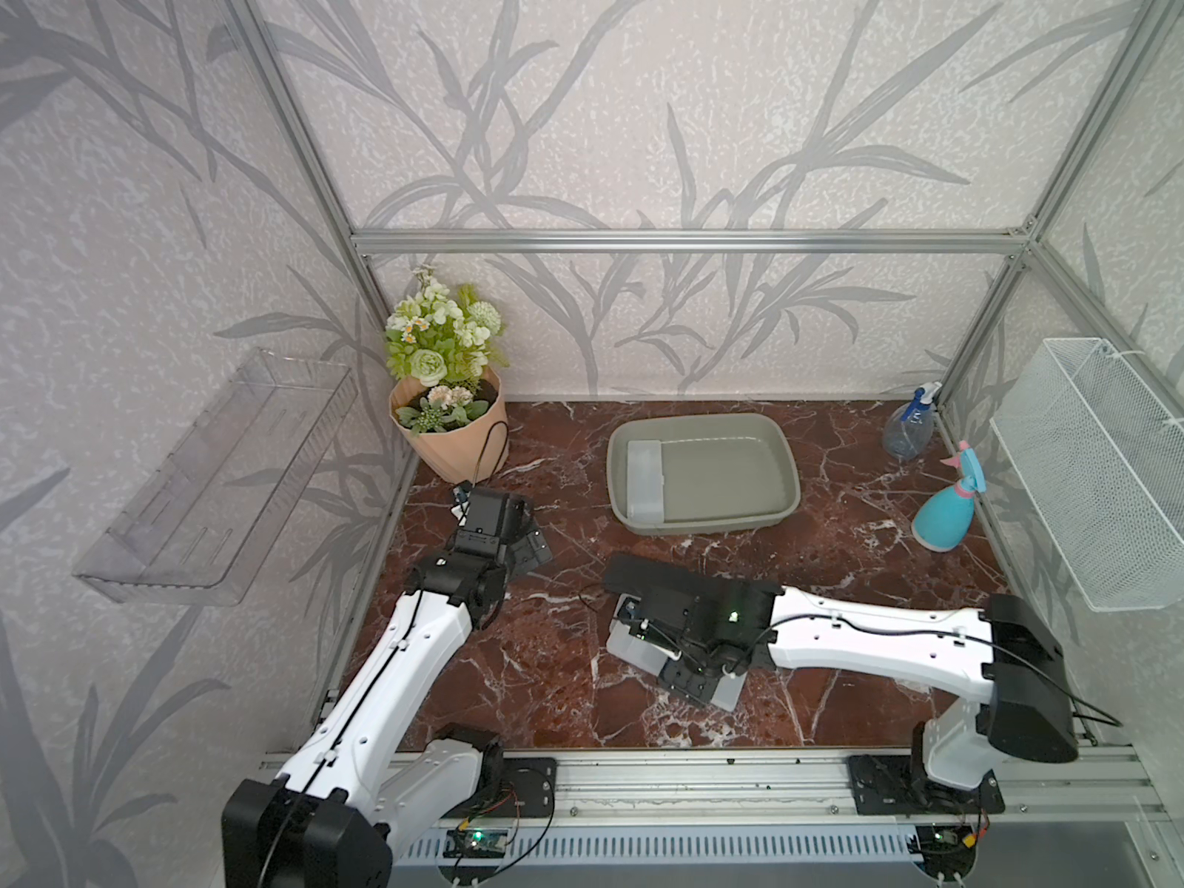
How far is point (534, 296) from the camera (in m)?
1.074
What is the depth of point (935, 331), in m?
1.148
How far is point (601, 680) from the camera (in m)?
0.848
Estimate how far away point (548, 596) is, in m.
0.943
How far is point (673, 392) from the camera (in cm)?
127.0
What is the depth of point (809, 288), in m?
1.067
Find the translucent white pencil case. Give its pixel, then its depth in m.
(644, 480), 1.066 m
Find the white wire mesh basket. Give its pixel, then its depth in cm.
(1117, 509), 78.8 cm
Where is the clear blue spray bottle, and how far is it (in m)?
(908, 435), 1.149 m
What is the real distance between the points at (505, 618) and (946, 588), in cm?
76.0
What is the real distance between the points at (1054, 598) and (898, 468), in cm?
34.1
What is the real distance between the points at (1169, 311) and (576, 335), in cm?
95.9
